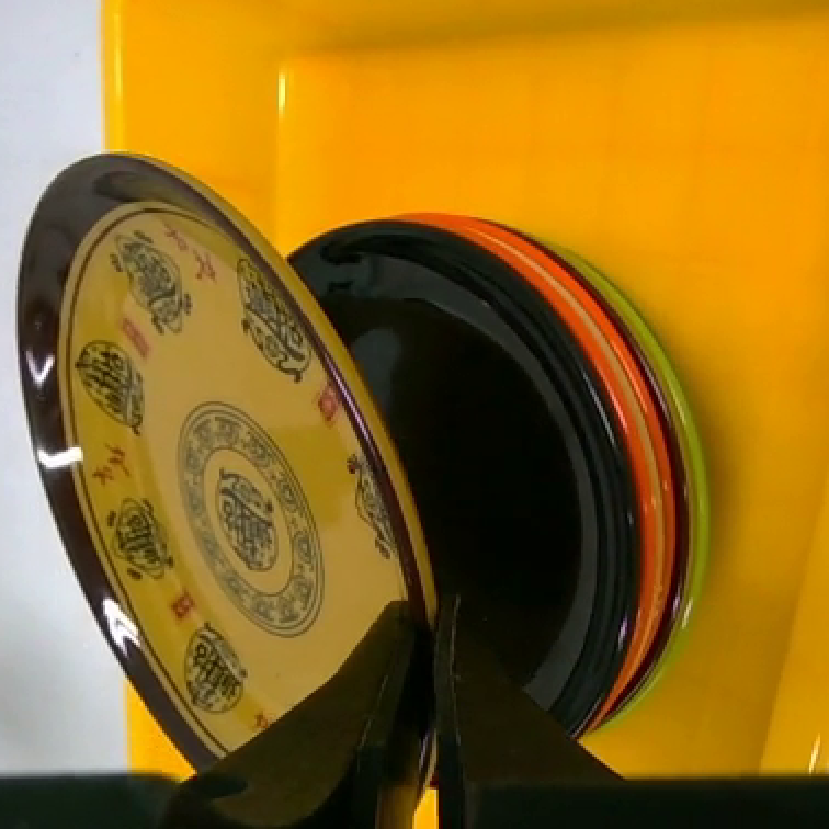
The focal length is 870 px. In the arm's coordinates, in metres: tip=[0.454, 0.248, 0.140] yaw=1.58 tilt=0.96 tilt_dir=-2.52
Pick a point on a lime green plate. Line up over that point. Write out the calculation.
Lime green plate: pixel (694, 501)
Where the gripper would land: (585, 570)
Error right in the picture: about 0.012 m
Error up in the picture: about 0.013 m
Picture right, in the arm's axes = (cos(yaw), sin(yaw)) = (cos(1.58), sin(1.58)) = (-0.009, 1.000)
Picture up, in the arm's axes = (-sin(yaw), cos(yaw)) = (-1.000, -0.009)
Move = error right * picture right + error up * picture up = 0.012 * (-0.009, 1.000) + 0.013 * (-1.000, -0.009) = (-0.013, 0.012) m
Goal = tip + move = (0.454, 0.248) + (-0.013, 0.012) = (0.441, 0.260) m
Length of the move = sqrt((-0.013)^2 + 0.012^2) = 0.018 m
Already lined up (within 0.02 m)? 0.018 < 0.02, so yes
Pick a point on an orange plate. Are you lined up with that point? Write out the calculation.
Orange plate: pixel (645, 461)
Where the gripper would land: (585, 570)
Error right in the picture: about 0.009 m
Error up in the picture: about 0.023 m
Picture right, in the arm's axes = (cos(yaw), sin(yaw)) = (cos(1.58), sin(1.58)) = (-0.009, 1.000)
Picture up, in the arm's axes = (-sin(yaw), cos(yaw)) = (-1.000, -0.009)
Move = error right * picture right + error up * picture up = 0.009 * (-0.009, 1.000) + 0.023 * (-1.000, -0.009) = (-0.023, 0.009) m
Goal = tip + move = (0.454, 0.248) + (-0.023, 0.009) = (0.431, 0.257) m
Length of the move = sqrt((-0.023)^2 + 0.009^2) = 0.025 m
Lined up (within 0.02 m)? 0.025 >= 0.02, so no
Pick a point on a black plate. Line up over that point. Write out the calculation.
Black plate: pixel (505, 479)
Where the gripper would land: (585, 570)
Error right in the picture: about -0.021 m
Error up in the picture: about 0.018 m
Picture right, in the arm's axes = (cos(yaw), sin(yaw)) = (cos(1.58), sin(1.58)) = (-0.009, 1.000)
Picture up, in the arm's axes = (-sin(yaw), cos(yaw)) = (-1.000, -0.009)
Move = error right * picture right + error up * picture up = -0.021 * (-0.009, 1.000) + 0.018 * (-1.000, -0.009) = (-0.018, -0.021) m
Goal = tip + move = (0.454, 0.248) + (-0.018, -0.021) = (0.436, 0.227) m
Length of the move = sqrt((-0.018)^2 + (-0.021)^2) = 0.028 m
Already lined up (within 0.02 m)? 0.028 >= 0.02, so no
